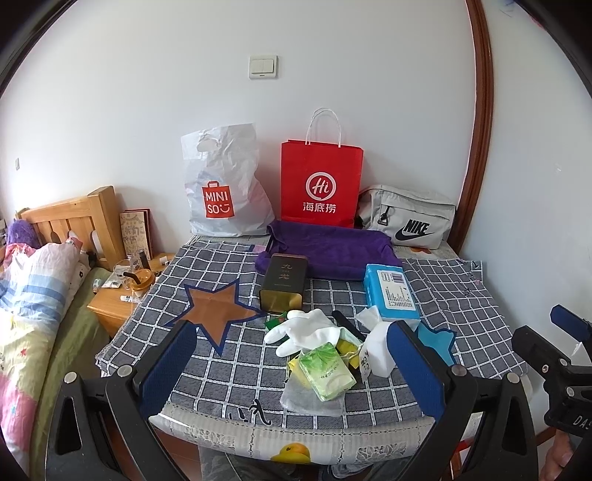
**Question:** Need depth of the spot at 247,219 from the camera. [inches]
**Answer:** 24.2 inches

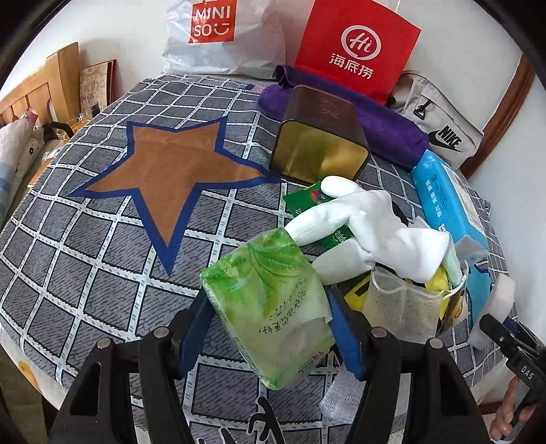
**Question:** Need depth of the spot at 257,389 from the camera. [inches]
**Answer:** 3.9 inches

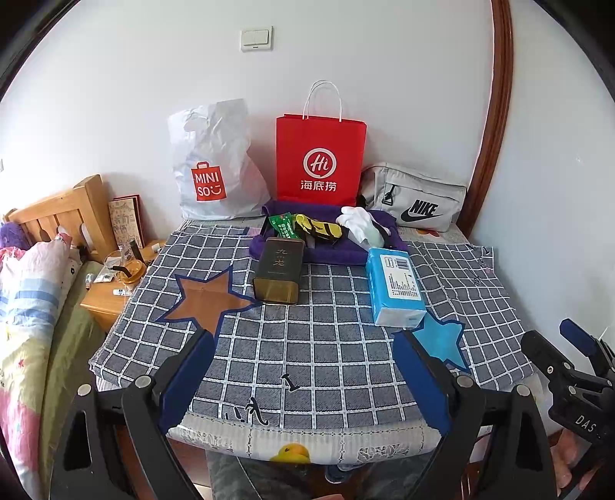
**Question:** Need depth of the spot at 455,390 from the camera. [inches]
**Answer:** 2.5 inches

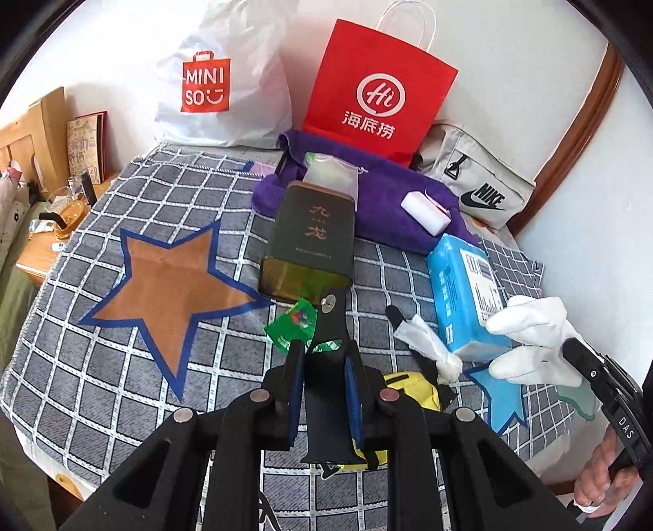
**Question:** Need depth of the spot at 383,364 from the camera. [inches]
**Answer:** 9.4 inches

